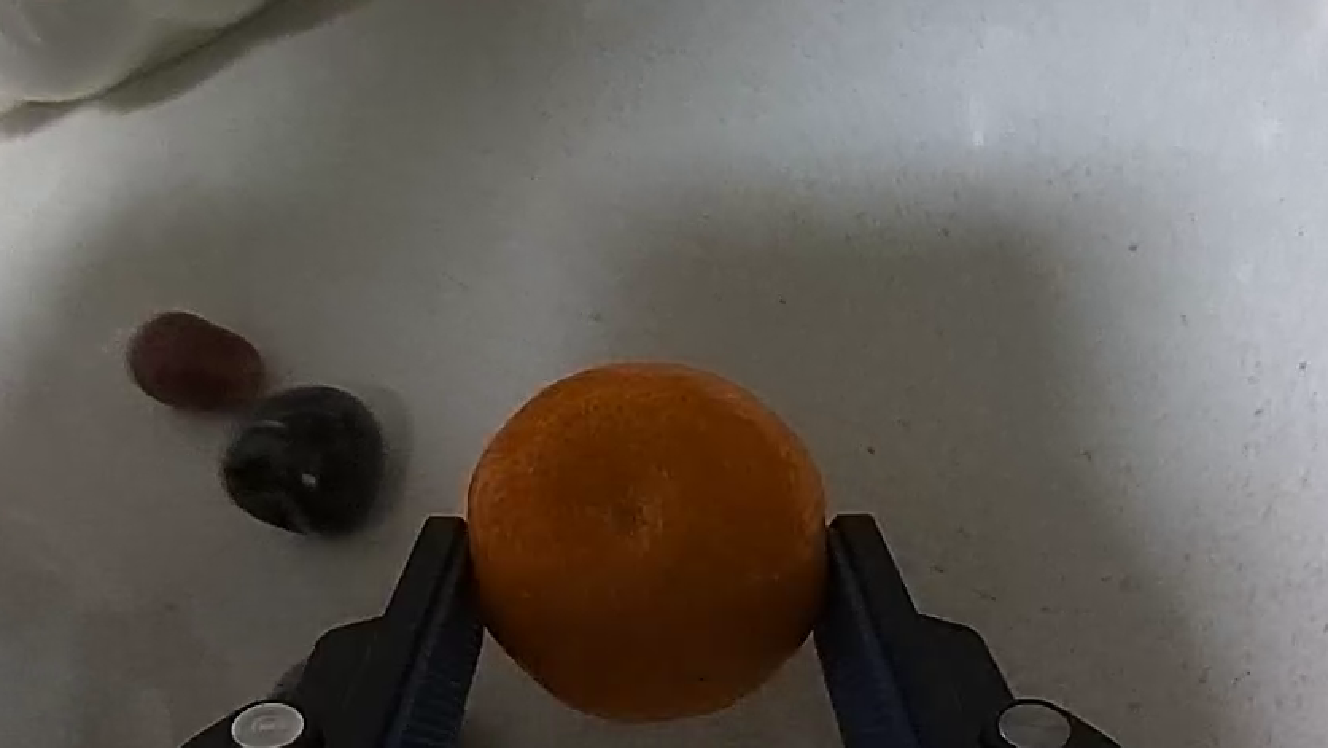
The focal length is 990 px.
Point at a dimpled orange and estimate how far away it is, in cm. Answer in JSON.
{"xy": [644, 541], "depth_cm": 10.2}
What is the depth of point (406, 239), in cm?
20.5
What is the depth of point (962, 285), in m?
0.180
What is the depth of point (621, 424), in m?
0.110
